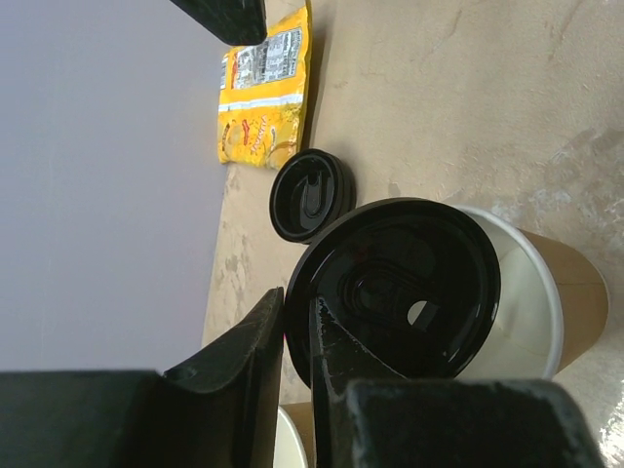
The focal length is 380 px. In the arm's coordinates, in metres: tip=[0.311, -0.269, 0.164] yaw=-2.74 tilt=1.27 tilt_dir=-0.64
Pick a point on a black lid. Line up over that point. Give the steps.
Black lid: at (400, 292)
Where the gripper would land: (344, 299)
Error right in the picture: about 0.012 m
Error up in the picture: about 0.003 m
Picture right, in the arm's axes = (cos(yaw), sin(yaw)) = (cos(-2.74), sin(-2.74)) = (-0.920, -0.391)
Picture up, in the arm's axes = (-sin(yaw), cos(yaw)) = (0.391, -0.920)
Move = error right * picture right + error up * picture up = 0.012 * (-0.920, -0.391) + 0.003 * (0.391, -0.920) = (-0.010, -0.007) m
Target = tip + move = (0.311, -0.269) + (-0.010, -0.007) = (0.301, -0.276) m
Length of the move = sqrt((-0.010)^2 + (-0.007)^2) = 0.012 m
Lined up before the move (within 0.02 m)? 0.012 < 0.02, so yes
